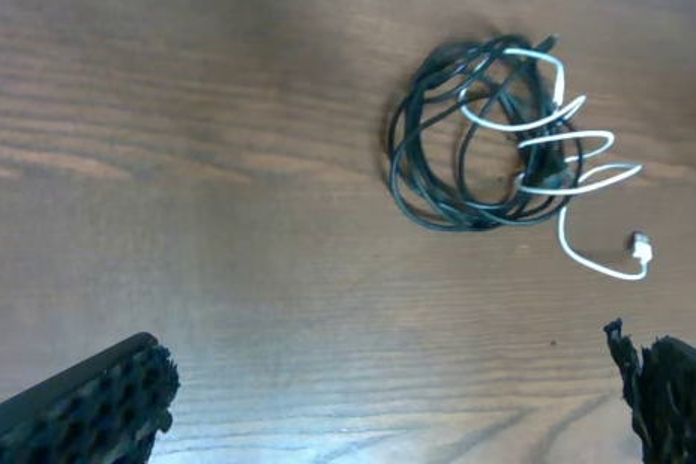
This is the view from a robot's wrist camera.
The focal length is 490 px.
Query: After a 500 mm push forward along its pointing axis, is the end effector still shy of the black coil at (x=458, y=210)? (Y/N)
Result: N
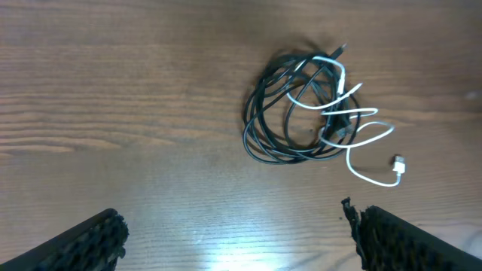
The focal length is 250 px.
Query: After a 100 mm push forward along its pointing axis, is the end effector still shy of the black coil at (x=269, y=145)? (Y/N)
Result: Y
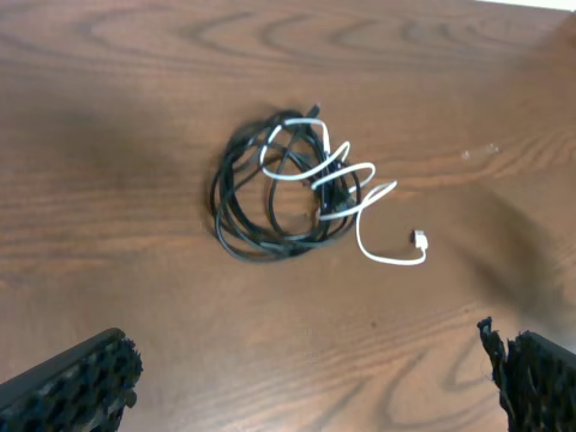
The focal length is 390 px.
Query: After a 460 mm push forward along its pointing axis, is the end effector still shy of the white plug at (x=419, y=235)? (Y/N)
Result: N
